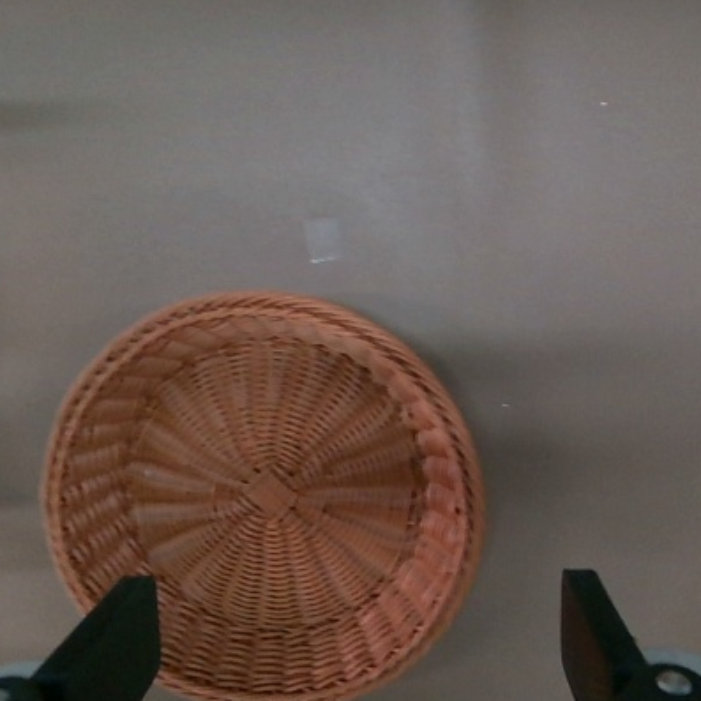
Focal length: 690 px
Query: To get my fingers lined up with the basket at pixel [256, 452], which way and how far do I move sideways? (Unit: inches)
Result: 3.7 in to the left
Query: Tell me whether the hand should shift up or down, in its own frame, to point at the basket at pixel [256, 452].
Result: down
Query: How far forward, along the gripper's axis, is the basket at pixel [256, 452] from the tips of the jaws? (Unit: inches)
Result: 12.5 in
